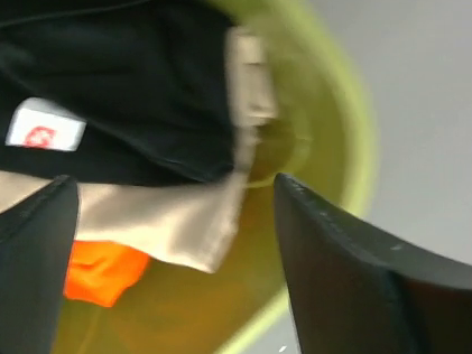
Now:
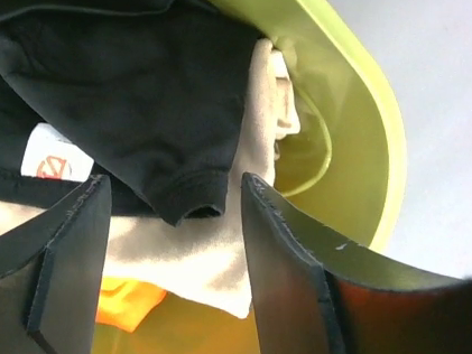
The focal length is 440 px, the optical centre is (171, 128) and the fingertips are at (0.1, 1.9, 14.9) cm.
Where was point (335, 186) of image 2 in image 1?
[314, 174]
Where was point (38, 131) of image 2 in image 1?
[27, 104]
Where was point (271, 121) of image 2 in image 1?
[247, 106]
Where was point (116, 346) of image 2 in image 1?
[93, 322]
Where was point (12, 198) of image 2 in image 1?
[1, 166]
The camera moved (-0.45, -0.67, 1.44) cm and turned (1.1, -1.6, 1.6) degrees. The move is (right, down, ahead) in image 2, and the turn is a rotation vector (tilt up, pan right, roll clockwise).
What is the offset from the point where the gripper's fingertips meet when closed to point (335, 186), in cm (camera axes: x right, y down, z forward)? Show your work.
Match in image 1: (314, 174)
Lens distortion: small
Corrected for the turn = (314, 174) rotated by (-1.1, 1.6, -1.6) degrees = (329, 179)
Parallax in y = 179 - 186 = -7 px, too small to triangulate
Depth: about 20.4 cm
Right of the camera = (x - centre x) * depth / focal length = (335 - 171) * 20.4 / 440 = 7.6 cm
Down from the camera = (y - centre y) * depth / focal length = (186 - 128) * 20.4 / 440 = 2.7 cm
Offset = (right, down, depth) - fingertips = (7.6, 2.7, 20.4) - (0.1, 1.9, 14.9) = (7.5, 0.8, 5.5) cm
Would the fingertips close on that exact spot? no
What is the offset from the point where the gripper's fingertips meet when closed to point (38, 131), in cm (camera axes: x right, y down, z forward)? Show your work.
Match in image 1: (27, 104)
Lens distortion: small, but there's too little parallax to triangulate reliably
Depth: about 19.9 cm
Right of the camera = (x - centre x) * depth / focal length = (38 - 171) * 19.9 / 440 = -6.0 cm
Down from the camera = (y - centre y) * depth / focal length = (131 - 128) * 19.9 / 440 = 0.1 cm
Offset = (right, down, depth) - fingertips = (-6.0, 0.1, 19.9) - (0.1, 1.9, 14.9) = (-6.1, -1.8, 5.0) cm
Would the fingertips close on that exact spot? no
